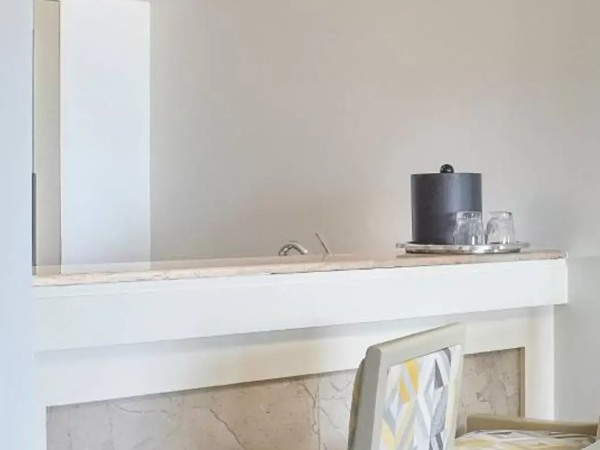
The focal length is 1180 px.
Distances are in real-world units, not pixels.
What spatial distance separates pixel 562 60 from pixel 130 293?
1.39 meters

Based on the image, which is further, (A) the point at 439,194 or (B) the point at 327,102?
(B) the point at 327,102

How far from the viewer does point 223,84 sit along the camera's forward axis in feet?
15.4

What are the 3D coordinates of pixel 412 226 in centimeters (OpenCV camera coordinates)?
(33, 0, 343)

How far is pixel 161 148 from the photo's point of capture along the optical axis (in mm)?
5134

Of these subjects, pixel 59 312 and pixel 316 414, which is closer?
pixel 59 312

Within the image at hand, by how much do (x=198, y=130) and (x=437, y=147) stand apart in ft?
5.16

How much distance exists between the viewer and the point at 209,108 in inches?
189

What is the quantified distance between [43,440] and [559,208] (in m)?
1.47

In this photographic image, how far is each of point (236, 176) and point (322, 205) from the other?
0.59 m

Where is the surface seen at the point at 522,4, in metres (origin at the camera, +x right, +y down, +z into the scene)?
(0.61, -0.61, 3.22)

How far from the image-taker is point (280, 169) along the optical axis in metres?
4.37

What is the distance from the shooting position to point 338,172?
4.06 metres

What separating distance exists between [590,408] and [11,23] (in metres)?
1.76

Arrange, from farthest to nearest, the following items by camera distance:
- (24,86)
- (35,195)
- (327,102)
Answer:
(35,195) > (327,102) > (24,86)

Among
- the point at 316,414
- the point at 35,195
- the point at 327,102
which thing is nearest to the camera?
the point at 316,414

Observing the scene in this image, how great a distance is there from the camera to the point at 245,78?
456cm

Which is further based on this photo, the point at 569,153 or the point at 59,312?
the point at 569,153

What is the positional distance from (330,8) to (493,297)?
1.52 m

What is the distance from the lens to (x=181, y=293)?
2362mm

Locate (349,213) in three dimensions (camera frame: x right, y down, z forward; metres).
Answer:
(0.17, -0.04, 4.02)

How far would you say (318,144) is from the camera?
417 cm

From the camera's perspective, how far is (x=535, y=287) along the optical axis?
300cm
